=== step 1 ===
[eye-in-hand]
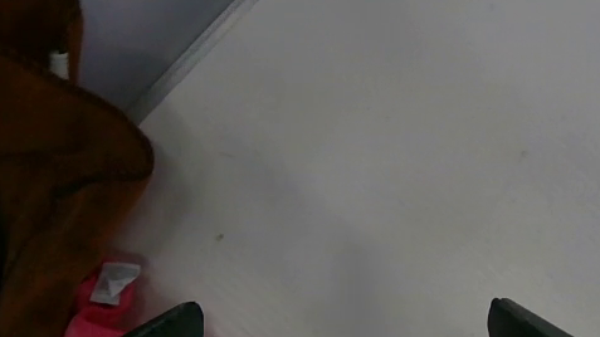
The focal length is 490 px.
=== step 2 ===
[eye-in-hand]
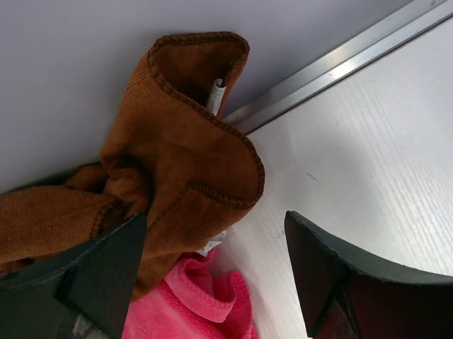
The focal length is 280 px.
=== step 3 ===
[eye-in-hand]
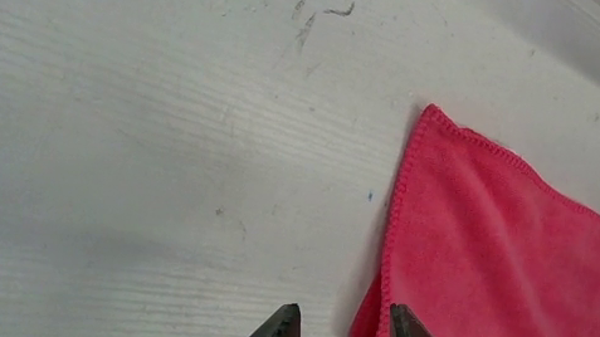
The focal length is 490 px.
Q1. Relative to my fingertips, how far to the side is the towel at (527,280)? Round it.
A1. 11cm right.

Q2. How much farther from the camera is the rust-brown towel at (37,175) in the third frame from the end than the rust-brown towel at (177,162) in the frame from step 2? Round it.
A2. 5cm.

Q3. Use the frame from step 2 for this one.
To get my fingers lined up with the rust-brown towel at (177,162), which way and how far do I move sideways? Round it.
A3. 3cm left.

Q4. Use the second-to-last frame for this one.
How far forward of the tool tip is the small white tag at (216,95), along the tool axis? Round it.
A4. Roughly 6cm.

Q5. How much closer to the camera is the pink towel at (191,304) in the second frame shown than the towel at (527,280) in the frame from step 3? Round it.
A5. 11cm.

